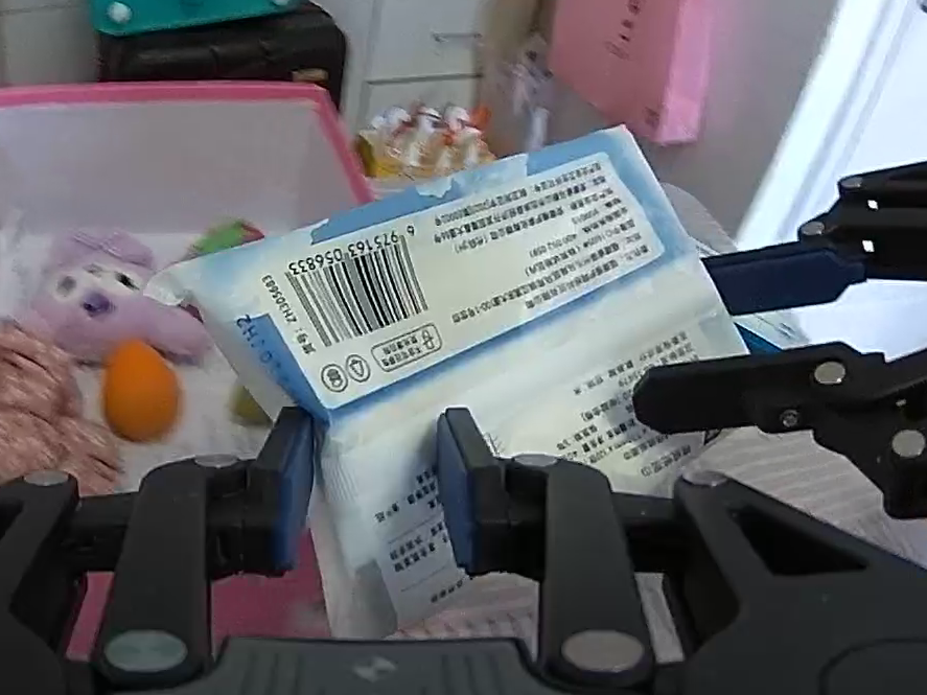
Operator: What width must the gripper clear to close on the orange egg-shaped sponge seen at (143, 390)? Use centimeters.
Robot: 4 centimeters
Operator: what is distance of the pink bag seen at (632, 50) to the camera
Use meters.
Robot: 1.12 meters
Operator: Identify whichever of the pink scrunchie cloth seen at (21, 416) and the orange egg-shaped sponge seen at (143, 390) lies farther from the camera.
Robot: the orange egg-shaped sponge
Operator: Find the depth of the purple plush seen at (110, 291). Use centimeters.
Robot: 39 centimeters
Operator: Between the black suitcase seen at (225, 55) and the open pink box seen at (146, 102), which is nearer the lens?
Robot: the open pink box
